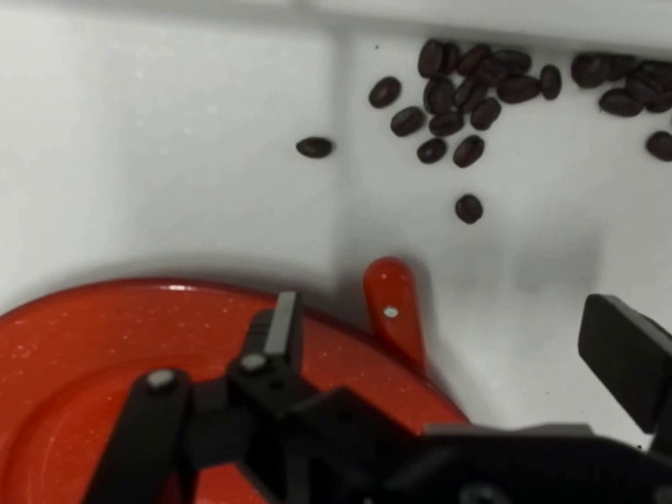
How far away does the surface at (x=140, y=309) sit from the point where this was shot in mm?
173 mm.
how far between the surface at (x=387, y=478) and the surface at (x=356, y=276)
(Unit: mm)
108 mm.
please estimate depth for the surface at (x=356, y=276)
(Unit: mm)
184 mm.
Find the difference in distance from the camera, the surface at (x=300, y=275) versus the surface at (x=387, y=478). (Unit: mm)
106 mm.
Depth of the surface at (x=432, y=172) from the viewer in mm?
170 mm.
